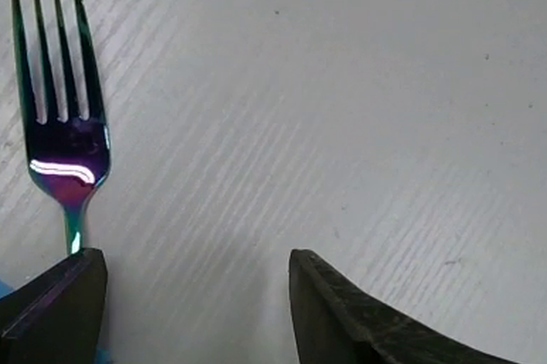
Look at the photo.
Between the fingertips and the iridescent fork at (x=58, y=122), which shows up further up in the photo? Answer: the iridescent fork at (x=58, y=122)
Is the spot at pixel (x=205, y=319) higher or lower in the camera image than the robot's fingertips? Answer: lower
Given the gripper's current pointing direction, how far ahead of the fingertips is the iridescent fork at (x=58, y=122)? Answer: about 36 mm
